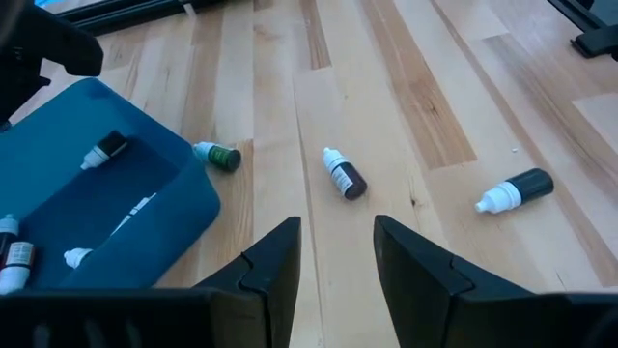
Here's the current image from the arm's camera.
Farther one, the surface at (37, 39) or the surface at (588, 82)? The surface at (588, 82)
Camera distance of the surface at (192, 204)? 21.9cm
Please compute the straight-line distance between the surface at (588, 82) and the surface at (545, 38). 6.6cm
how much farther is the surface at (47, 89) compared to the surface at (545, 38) 13.6cm
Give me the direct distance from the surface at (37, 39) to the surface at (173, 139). 9.3cm
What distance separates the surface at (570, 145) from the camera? 22.6cm
